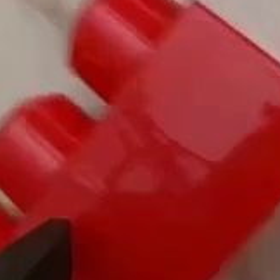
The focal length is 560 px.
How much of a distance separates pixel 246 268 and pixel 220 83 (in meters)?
0.06

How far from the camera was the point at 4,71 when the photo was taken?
157 millimetres

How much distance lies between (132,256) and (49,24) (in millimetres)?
74

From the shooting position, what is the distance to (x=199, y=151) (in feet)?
0.34

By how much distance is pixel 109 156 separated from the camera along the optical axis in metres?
0.11

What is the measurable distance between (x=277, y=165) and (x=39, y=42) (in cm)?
8.1

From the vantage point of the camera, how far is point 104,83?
0.379 ft

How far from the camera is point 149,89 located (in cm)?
10.5

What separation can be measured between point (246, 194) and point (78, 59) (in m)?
0.04

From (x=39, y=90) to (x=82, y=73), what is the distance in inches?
1.44

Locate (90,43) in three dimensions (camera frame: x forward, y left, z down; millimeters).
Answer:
(114, 10, -20)

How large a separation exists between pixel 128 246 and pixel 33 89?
64mm

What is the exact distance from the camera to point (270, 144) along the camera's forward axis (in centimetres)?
10.0

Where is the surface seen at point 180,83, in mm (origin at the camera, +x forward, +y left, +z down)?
(104, -8, -10)

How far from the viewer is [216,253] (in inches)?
4.06

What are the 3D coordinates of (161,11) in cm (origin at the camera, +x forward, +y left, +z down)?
(11.2, -0.4, -2.6)

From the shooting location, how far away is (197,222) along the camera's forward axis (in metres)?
0.10

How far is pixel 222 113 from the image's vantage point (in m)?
0.10
